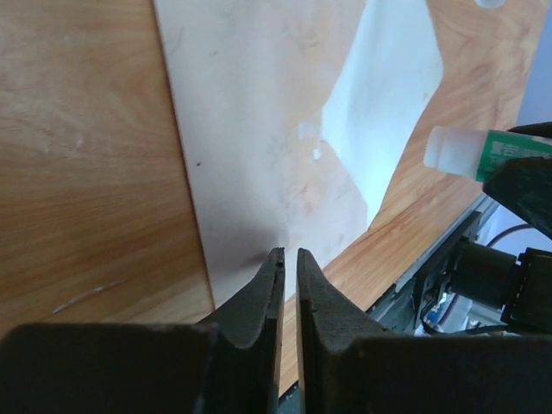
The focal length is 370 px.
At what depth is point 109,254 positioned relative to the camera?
4.05 inches

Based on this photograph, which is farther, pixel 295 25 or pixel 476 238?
pixel 476 238

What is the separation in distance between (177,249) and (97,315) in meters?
0.029

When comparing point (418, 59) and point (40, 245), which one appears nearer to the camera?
point (40, 245)

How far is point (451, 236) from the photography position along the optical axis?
0.409m

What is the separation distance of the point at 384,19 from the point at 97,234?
155 mm

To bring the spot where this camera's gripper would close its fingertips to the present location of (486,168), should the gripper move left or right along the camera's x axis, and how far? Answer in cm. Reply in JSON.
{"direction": "right", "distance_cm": 6.8}

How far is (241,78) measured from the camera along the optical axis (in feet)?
0.388

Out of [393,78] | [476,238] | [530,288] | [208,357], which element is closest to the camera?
[208,357]

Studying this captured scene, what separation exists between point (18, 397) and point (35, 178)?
2.61 inches

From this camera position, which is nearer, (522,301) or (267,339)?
(267,339)

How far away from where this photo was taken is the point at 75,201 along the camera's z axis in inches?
3.62

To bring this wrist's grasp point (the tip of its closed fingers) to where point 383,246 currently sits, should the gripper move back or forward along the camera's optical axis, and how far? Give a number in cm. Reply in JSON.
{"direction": "forward", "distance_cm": 11.4}

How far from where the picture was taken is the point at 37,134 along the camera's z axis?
8.2cm

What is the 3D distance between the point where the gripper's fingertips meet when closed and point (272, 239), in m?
0.011

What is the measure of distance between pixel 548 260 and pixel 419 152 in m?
0.195

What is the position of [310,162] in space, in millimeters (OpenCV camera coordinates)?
(15, -19, 159)

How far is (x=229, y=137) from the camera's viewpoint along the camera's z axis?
0.122 meters

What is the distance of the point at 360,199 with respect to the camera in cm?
20.6

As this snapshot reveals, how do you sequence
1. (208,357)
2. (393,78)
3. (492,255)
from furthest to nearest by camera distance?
(492,255), (393,78), (208,357)

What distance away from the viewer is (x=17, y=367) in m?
0.032

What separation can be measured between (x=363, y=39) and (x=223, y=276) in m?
0.118

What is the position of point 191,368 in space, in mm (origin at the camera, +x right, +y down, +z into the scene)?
(-7, 14, 32)

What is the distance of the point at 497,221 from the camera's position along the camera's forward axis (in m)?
0.586

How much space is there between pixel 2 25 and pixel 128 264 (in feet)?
0.207

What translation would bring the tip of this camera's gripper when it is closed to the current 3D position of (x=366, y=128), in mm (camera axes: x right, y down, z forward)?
(41, -59, 40)

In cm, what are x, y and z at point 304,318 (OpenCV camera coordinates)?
(0.6, 2.5, 8.4)
